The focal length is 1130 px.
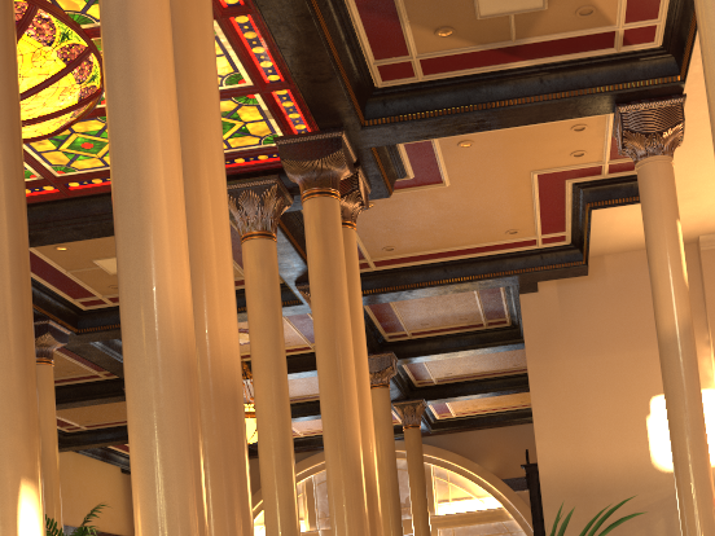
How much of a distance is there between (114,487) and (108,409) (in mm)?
5377

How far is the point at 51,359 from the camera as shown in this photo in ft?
51.8

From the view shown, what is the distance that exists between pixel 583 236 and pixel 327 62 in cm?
603

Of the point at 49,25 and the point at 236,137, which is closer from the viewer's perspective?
the point at 49,25

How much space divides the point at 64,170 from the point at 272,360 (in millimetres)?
2841

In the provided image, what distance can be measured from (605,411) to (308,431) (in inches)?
471

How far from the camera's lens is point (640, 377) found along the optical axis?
15801mm

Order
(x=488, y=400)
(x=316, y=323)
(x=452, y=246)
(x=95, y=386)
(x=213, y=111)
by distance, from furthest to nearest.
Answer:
(x=488, y=400) → (x=95, y=386) → (x=452, y=246) → (x=316, y=323) → (x=213, y=111)

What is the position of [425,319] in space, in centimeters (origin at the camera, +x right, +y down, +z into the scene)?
(109, 82, 1840)

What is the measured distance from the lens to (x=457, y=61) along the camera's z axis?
34.8 feet

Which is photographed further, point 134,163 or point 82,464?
point 82,464

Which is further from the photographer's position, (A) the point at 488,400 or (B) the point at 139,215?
(A) the point at 488,400

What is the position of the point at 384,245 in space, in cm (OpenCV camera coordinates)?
(33, -27, 1496)

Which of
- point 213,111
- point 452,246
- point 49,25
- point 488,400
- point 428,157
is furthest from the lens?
point 488,400

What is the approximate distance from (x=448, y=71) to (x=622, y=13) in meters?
1.66

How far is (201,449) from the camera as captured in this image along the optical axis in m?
5.62

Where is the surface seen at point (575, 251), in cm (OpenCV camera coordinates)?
(296, -23, 1552)

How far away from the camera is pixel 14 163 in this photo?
244 inches

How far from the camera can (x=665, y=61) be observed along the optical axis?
1063 cm

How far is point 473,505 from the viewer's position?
2658 cm

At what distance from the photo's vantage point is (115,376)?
65.9 feet

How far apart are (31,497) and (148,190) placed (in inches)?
63.3

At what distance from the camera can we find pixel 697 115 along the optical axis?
12.3 meters
